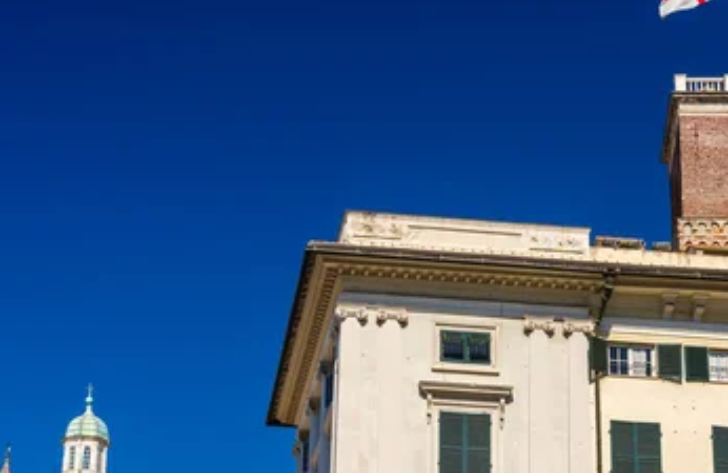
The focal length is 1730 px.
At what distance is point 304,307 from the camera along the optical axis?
154 ft

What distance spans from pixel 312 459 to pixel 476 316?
8.12 metres

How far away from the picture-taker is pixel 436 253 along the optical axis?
142 feet

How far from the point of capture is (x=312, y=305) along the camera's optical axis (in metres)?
46.0

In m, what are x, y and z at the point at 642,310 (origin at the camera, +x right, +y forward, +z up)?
(7.28, 45.00, -1.92)

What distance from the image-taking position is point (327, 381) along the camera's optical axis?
4581 cm

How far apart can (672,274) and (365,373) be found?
8552 millimetres

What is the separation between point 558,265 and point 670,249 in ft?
23.2

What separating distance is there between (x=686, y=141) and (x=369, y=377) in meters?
22.3

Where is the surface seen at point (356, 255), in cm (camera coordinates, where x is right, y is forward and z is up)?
(-18, 4300, -47)

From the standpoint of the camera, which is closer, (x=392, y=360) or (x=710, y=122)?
(x=392, y=360)

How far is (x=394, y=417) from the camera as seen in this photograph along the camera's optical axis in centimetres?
4243

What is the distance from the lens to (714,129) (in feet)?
199

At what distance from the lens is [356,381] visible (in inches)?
1675

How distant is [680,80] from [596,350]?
1963 centimetres

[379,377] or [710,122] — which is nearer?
[379,377]

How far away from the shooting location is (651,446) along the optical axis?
4366 centimetres

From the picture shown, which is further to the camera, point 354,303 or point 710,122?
point 710,122

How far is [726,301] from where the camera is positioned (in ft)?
148

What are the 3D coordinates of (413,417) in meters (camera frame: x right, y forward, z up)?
(1.22, 42.54, -4.46)

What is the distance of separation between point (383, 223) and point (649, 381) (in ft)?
26.2
